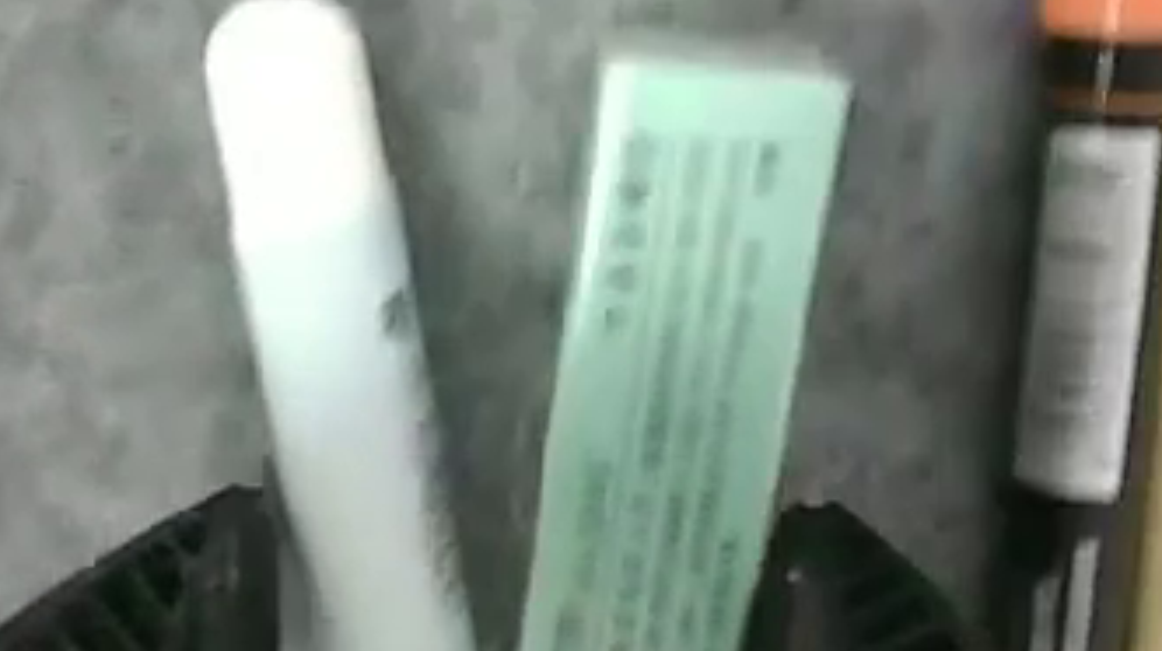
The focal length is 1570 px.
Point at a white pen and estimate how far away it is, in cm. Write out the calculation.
Position in the image: (341, 358)
Edges: (313, 575), (447, 551)
Span in the image = √((447 - 313)² + (575 - 551)²) = 136 px
True span ≈ 1.0 cm
Distance = focal length · true span / span in the image = 1570 · 1.0 / 136 = 11.5 cm
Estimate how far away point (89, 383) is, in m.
0.122
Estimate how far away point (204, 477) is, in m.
0.125
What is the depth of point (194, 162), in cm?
11.7
